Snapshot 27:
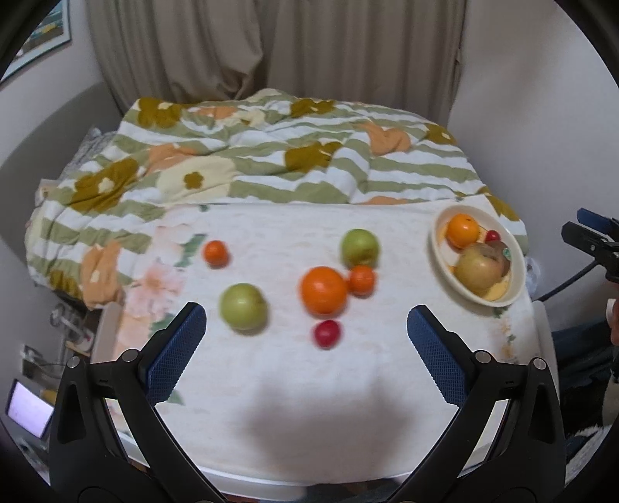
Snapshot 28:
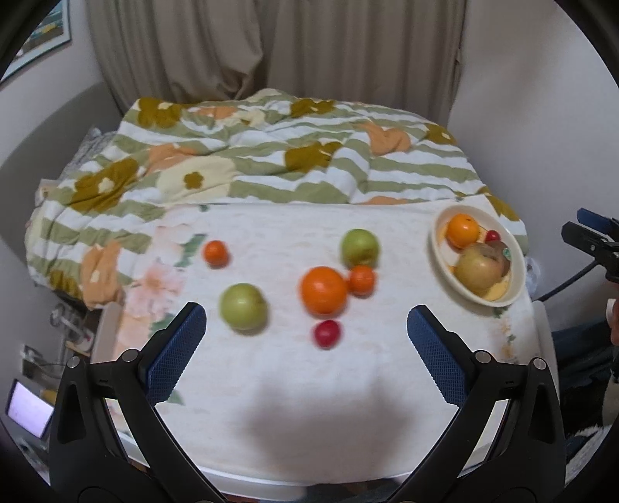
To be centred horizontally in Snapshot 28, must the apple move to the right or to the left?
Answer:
left
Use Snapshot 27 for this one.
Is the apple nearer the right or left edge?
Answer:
right
